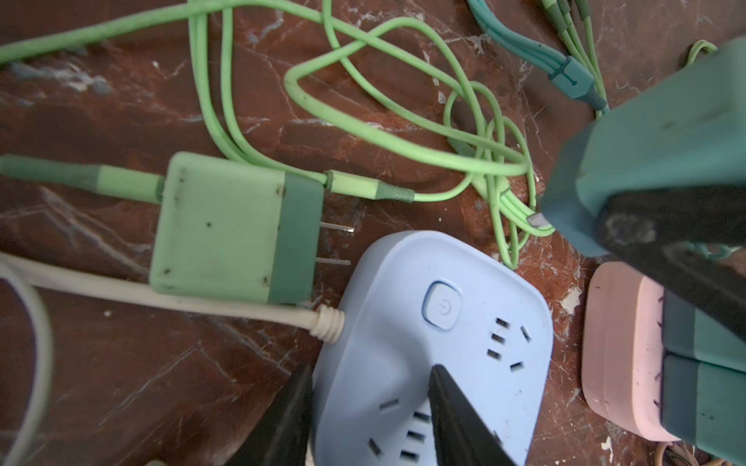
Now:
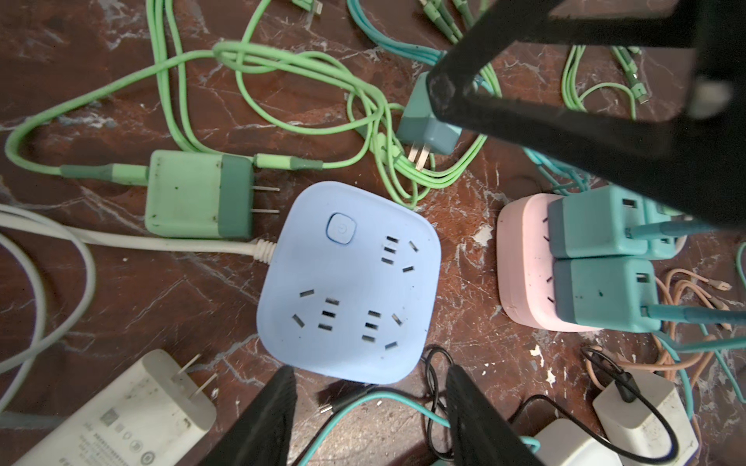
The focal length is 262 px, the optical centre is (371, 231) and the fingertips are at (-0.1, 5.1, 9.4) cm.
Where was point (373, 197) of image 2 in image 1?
[487, 260]
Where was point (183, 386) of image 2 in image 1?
out of view
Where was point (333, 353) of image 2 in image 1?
out of view
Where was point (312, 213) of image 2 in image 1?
[406, 281]
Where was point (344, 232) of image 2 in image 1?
[447, 313]
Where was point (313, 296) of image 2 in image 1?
[396, 410]
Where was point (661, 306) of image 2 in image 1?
out of view
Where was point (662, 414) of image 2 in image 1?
out of view
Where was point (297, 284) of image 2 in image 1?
[377, 392]
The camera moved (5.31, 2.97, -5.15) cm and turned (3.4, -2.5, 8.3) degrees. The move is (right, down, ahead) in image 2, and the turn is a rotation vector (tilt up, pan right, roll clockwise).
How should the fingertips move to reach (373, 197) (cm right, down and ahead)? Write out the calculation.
Same point in image 1: (487, 260)
Lens distortion: small
With the camera's turn undone = (487, 260) rotated by (-3.4, 2.5, -8.3) degrees = (506, 258)
Parallax in x = 506 - 373 = 133 px
Pixels from centre = 506 - 371 = 135 px
Depth = (focal length · move right - pixels from centre · move ahead) / parallax = (262 · 5.31 - 135 · (-5.15)) / 133 = (1391.22 - (-695.25)) / 133 = 2086.47 / 133 = 15.7 cm
Right of the camera = (x - centre x) · depth / focal length = (373 - 371) · 15.7 / 262 = 0.1 cm
Down from the camera = (y - centre y) · depth / focal length = (197 - 231) · 15.7 / 262 = -2.0 cm
Offset = (right, down, depth) - fingertips = (0.1, -2.0, 15.7) - (-0.1, 5.1, 9.4) = (0.2, -7.1, 6.3) cm
Between the fingers? no
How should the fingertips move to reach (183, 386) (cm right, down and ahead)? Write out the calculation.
Same point in image 1: out of view, so can't triangulate
Estimated depth ≈ 13.3 cm
Right of the camera ≈ -9.6 cm
Down from the camera ≈ 7.4 cm
Offset = (right, down, depth) - fingertips = (-9.6, 7.4, 13.3) - (-0.1, 5.1, 9.4) = (-9.5, 2.3, 3.9) cm
Between the fingers? no
